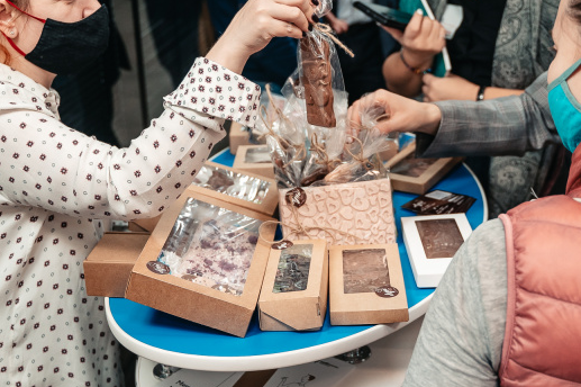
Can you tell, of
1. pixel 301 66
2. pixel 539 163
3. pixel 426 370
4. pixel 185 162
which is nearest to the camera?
pixel 426 370

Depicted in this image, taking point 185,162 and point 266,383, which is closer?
point 185,162

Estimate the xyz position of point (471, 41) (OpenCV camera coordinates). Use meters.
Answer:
(0.58, -0.49, 2.52)

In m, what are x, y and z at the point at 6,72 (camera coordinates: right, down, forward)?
(-0.56, -0.24, 1.56)

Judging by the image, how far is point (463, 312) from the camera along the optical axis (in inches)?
40.7

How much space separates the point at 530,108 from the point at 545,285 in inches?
46.4

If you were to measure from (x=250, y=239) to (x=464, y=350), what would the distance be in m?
0.81

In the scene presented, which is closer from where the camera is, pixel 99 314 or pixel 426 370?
pixel 426 370

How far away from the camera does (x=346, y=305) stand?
1.55 m

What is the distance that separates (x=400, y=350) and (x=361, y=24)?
2243 mm

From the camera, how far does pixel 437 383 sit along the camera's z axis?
1061 millimetres

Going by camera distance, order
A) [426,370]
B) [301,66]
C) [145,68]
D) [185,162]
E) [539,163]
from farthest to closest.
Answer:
[145,68] > [539,163] > [301,66] > [185,162] > [426,370]

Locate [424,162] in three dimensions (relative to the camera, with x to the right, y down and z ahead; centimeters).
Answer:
(37, -9, 221)

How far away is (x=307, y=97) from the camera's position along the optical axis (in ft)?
5.71

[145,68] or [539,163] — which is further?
[145,68]

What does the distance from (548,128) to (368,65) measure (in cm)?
186

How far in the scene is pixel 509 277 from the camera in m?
0.99

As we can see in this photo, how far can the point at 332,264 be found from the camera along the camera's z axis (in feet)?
5.47

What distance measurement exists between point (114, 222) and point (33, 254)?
317 millimetres

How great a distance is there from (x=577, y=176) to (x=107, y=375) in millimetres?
1180

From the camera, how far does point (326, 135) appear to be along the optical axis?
176cm

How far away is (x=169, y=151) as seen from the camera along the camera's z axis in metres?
1.41

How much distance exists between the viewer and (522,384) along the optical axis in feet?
3.37
